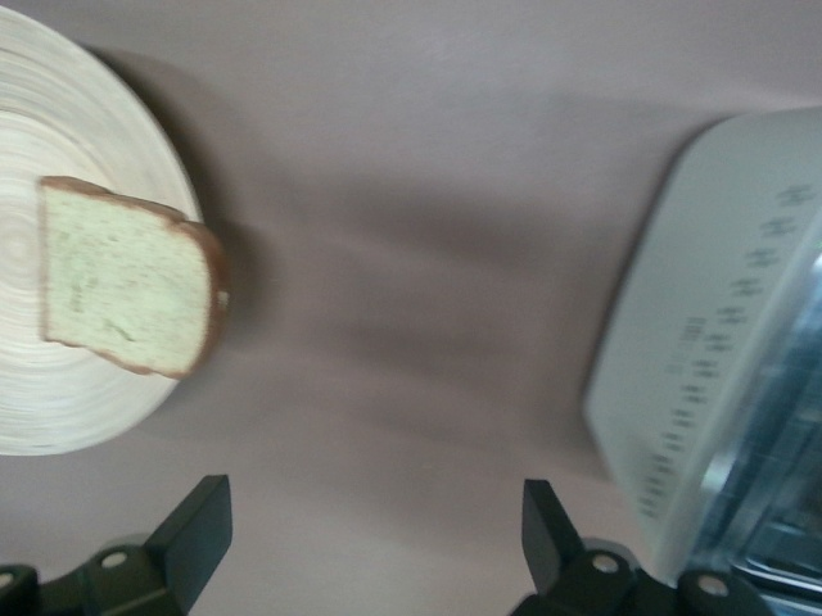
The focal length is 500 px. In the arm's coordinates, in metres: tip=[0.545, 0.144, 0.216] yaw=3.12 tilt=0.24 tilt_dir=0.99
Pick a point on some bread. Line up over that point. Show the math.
Bread: pixel (135, 275)
Going straight down, the gripper lands at: (434, 296)
Gap right in the picture ≈ -0.207 m
Gap up in the picture ≈ 0.026 m
Picture right, in the arm's axes = (cos(yaw), sin(yaw)) = (cos(3.12), sin(3.12)) = (-1.000, 0.022)
Picture up, in the arm's axes = (-sin(yaw), cos(yaw)) = (-0.022, -1.000)
Move = gap right × picture right + gap up × picture up = -0.207 × (-1.000, 0.022) + 0.026 × (-0.022, -1.000) = (0.206, -0.031) m
Target = tip + move = (0.545, 0.144) + (0.206, -0.031) = (0.751, 0.113) m
Distance to move = √(0.206² + (-0.031)²) = 0.208 m
Lined up already (within 0.02 m)? 0.208 ≥ 0.02, so no
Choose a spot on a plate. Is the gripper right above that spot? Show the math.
Plate: pixel (72, 121)
Going straight down, the gripper lands at: (434, 296)
Gap right in the picture ≈ -0.250 m
Gap up in the picture ≈ 0.129 m
Picture right, in the arm's axes = (cos(yaw), sin(yaw)) = (cos(3.12), sin(3.12)) = (-1.000, 0.022)
Picture up, in the arm's axes = (-sin(yaw), cos(yaw)) = (-0.022, -1.000)
Move = gap right × picture right + gap up × picture up = -0.250 × (-1.000, 0.022) + 0.129 × (-0.022, -1.000) = (0.247, -0.135) m
Target = tip + move = (0.545, 0.144) + (0.247, -0.135) = (0.792, 0.009) m
Distance to move = √(0.247² + (-0.135)²) = 0.281 m
Lined up (within 0.02 m)? 0.281 ≥ 0.02, so no
